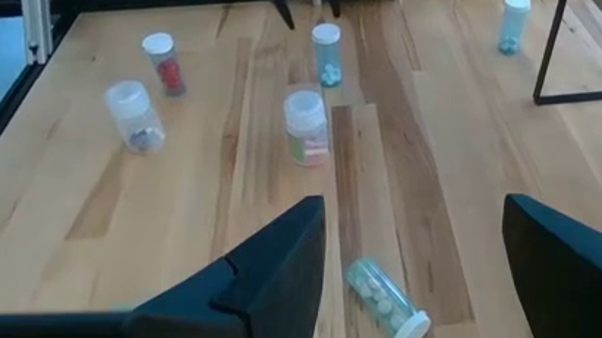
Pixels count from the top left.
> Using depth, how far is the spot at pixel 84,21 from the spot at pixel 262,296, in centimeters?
63.9 cm.
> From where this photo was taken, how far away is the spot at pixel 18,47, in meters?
0.594 m.
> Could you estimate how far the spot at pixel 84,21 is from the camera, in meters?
0.617 m.
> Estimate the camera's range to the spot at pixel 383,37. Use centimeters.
53.6 cm.
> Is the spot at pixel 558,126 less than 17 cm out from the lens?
No.
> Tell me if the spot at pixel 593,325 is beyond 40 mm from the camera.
Yes.
